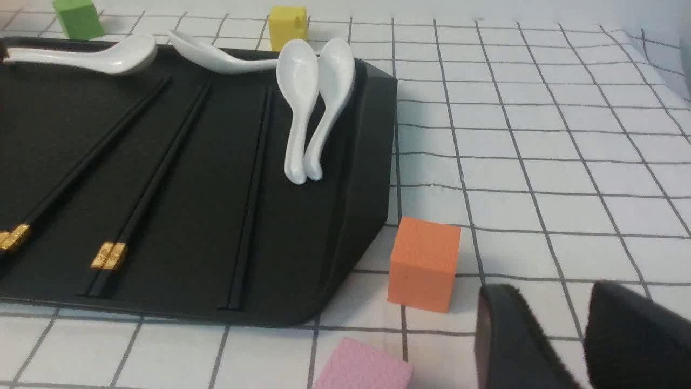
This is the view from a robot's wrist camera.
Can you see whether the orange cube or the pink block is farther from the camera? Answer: orange cube
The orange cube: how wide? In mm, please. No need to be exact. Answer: 37
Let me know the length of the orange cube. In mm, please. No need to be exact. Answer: 53
